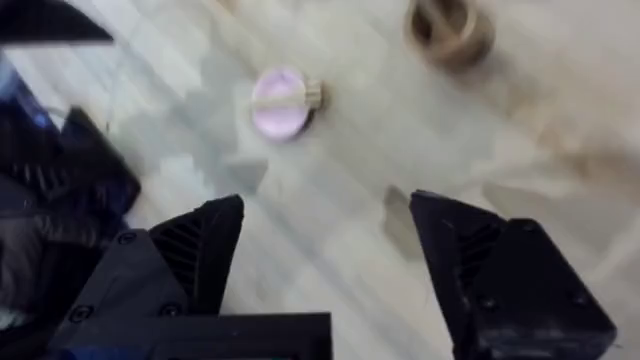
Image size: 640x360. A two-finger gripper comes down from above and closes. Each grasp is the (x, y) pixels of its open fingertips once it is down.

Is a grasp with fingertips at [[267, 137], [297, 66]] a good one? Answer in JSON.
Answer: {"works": true}

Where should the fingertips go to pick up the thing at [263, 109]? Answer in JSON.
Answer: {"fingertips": [[278, 142], [292, 64]]}

